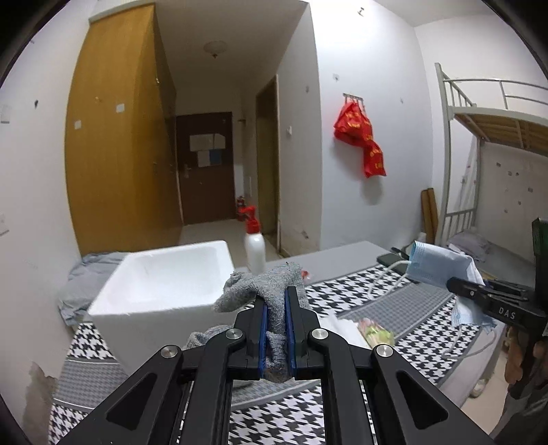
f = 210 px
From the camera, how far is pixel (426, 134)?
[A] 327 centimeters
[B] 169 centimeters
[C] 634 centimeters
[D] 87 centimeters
[B]
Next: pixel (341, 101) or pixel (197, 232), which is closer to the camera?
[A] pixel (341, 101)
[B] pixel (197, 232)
[A]
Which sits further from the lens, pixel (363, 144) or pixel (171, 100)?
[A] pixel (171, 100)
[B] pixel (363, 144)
[A]
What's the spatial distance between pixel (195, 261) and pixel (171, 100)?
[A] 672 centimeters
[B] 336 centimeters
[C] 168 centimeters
[B]
